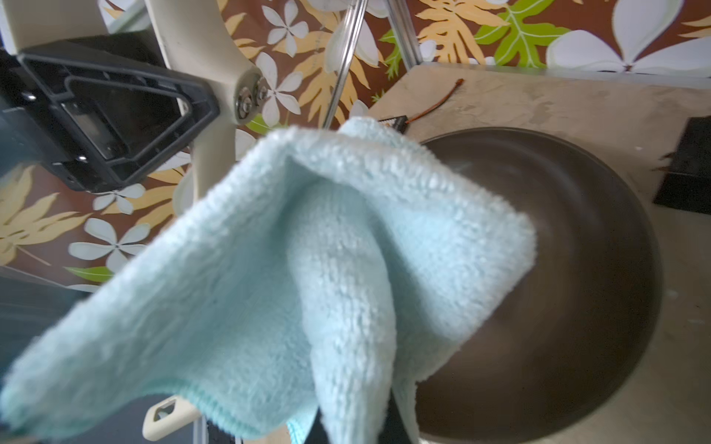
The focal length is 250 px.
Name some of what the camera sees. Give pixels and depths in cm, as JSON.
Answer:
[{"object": "cloth", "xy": [307, 269], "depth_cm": 6.1}]

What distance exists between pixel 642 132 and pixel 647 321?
0.272 metres

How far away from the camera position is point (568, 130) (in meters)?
0.351

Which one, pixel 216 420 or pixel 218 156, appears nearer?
pixel 216 420

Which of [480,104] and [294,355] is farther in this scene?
[480,104]

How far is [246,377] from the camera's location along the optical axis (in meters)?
0.068

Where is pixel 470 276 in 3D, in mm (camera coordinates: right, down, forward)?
(29, 13, 62)

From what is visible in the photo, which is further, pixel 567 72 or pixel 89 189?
pixel 567 72

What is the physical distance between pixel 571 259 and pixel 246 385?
10.90 inches

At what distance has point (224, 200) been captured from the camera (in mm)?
52

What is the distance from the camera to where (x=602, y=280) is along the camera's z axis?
0.640 ft

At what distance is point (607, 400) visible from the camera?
142 mm

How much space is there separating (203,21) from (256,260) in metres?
0.126

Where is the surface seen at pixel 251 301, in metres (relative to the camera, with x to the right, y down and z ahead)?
(-0.027, 0.020, 0.066)

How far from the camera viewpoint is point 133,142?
14.1 centimetres

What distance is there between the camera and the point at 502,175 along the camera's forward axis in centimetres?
29.9

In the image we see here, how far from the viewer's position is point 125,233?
0.595 meters
